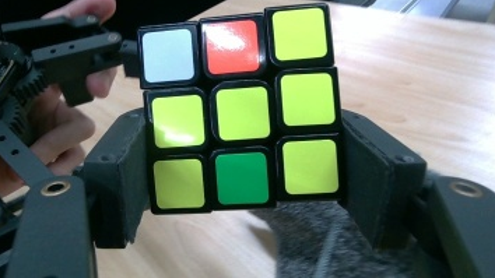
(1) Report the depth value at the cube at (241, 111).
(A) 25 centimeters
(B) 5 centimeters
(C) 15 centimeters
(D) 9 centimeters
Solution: D
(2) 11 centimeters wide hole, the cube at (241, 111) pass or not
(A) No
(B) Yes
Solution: B
